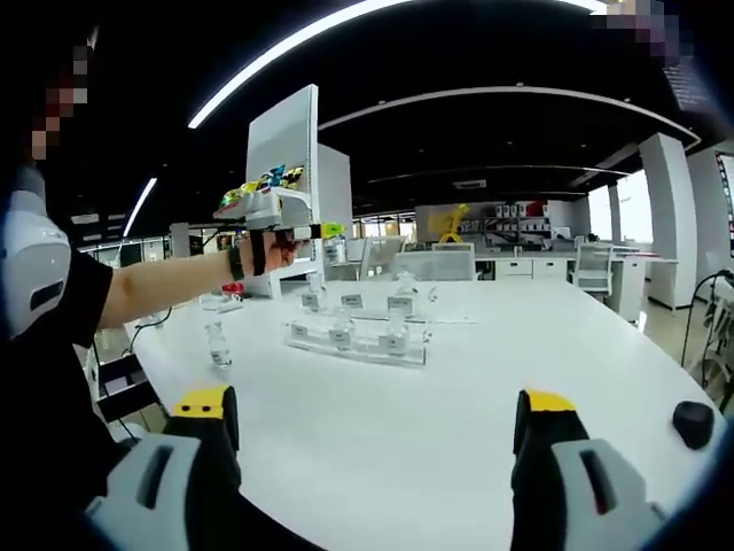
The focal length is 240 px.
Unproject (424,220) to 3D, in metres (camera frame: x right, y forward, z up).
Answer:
(1.059, 5.111, 1.224)

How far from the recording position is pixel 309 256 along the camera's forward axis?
134.8 centimetres

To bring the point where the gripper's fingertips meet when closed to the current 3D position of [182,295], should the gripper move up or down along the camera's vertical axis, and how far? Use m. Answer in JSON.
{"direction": "up", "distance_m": 0.024}

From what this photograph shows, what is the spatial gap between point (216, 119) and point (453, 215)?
10.936 ft

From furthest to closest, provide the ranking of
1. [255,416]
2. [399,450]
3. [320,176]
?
1. [320,176]
2. [255,416]
3. [399,450]

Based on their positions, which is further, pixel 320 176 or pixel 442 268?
pixel 320 176

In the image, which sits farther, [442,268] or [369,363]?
[442,268]

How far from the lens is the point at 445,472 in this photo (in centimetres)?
17.5

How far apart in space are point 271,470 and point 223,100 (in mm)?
2772

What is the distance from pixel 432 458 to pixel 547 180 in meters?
6.29

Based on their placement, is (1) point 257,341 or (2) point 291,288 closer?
(1) point 257,341

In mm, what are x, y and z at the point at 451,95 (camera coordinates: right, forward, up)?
(907, 2223, 2196)

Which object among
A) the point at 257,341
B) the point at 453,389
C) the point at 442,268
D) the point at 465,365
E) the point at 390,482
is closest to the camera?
the point at 390,482

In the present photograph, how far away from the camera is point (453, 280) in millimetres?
1278

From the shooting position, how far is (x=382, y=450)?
0.720 ft

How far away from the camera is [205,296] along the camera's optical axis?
116.1 centimetres

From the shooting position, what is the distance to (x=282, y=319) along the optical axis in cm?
74.3

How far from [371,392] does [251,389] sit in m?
0.20

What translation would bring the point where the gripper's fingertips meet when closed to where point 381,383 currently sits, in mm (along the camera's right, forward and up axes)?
(-3, 235, -116)

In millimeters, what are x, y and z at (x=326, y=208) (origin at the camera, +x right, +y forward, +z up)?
(-716, 3317, 984)

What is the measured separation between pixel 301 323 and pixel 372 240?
1192 mm

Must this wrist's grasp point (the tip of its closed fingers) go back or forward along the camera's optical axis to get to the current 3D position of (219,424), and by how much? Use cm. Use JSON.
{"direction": "back", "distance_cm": 5.6}

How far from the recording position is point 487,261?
2382mm

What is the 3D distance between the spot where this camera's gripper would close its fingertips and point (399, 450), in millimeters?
164

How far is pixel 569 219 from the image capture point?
14.138ft

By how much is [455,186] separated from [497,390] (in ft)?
18.65

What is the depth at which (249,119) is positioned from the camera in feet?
7.93
